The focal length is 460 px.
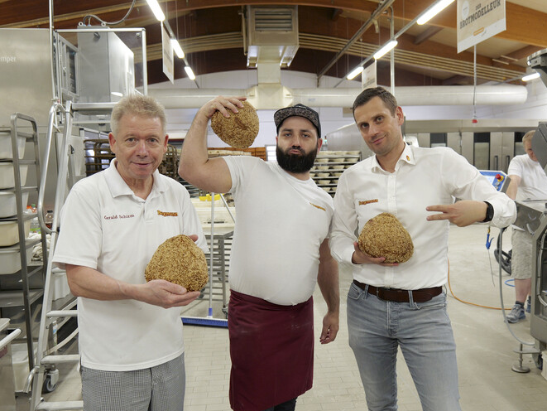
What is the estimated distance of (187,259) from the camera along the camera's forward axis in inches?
59.4

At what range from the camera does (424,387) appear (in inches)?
67.6

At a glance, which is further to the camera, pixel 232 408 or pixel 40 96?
pixel 40 96

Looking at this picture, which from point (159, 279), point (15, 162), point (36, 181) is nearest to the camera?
point (159, 279)

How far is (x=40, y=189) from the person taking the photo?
2.84 m

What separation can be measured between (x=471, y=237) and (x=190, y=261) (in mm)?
9079

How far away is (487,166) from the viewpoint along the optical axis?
13064mm

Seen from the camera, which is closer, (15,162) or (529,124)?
(15,162)

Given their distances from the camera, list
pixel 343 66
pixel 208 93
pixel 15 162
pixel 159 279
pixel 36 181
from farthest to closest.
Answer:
1. pixel 343 66
2. pixel 208 93
3. pixel 36 181
4. pixel 15 162
5. pixel 159 279

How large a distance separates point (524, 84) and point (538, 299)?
13.2 metres

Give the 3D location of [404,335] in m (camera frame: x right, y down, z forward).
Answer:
(0.52, 0.51, 1.77)

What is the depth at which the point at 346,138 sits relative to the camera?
1238 centimetres

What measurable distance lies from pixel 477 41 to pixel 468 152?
831cm

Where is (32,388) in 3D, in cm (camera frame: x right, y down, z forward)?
(-141, 107, 275)

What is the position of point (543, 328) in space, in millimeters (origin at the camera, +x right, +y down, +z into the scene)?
(1830, 833, 2983)

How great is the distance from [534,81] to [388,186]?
1415 cm

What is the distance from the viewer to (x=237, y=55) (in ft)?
54.4

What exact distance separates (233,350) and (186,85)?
16.5 meters

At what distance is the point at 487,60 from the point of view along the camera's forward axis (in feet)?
44.2

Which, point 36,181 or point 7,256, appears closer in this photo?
point 7,256

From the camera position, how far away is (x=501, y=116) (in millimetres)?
15287

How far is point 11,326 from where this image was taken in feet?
11.7

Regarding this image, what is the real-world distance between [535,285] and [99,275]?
2.87 meters
